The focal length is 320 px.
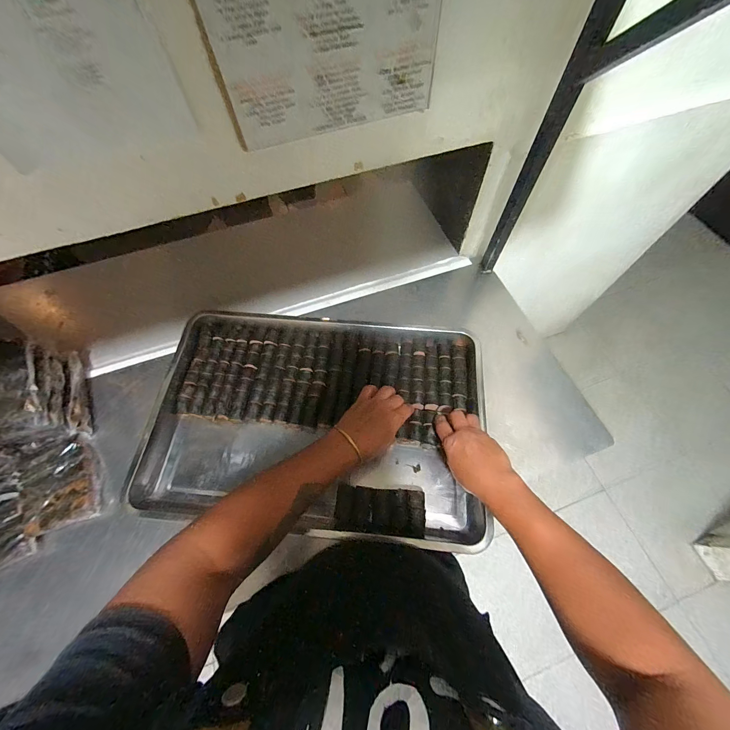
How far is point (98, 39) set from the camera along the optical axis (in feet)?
1.05

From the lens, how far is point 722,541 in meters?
1.29

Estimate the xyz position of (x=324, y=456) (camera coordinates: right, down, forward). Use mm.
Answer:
(-56, 125, 437)

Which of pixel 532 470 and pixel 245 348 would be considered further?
pixel 245 348

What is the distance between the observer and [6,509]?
0.52 meters

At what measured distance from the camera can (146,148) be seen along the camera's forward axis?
406 mm

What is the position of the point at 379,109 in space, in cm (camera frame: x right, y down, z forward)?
(2.1, -36.3, 45.2)

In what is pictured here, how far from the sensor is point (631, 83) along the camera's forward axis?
0.53 m

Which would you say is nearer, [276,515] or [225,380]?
[276,515]

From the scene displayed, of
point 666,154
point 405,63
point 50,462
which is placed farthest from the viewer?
point 666,154

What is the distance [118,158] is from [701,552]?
2040 millimetres

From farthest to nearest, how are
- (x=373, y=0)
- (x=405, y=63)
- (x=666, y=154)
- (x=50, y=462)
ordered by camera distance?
(x=666, y=154)
(x=50, y=462)
(x=405, y=63)
(x=373, y=0)

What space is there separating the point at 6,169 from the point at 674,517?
2.13 m

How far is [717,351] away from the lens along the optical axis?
1.45 m

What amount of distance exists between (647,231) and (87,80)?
1325 millimetres

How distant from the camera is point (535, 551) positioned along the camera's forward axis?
37.1 cm

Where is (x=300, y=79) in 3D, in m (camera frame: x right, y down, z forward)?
(-0.080, -0.354, 0.395)

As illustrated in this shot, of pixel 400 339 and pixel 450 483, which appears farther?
pixel 400 339

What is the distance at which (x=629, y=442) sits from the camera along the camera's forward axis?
147.9 cm

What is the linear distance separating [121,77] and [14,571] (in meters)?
0.71

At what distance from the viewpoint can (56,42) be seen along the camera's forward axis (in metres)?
0.31

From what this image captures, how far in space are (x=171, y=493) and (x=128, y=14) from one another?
24.34 inches
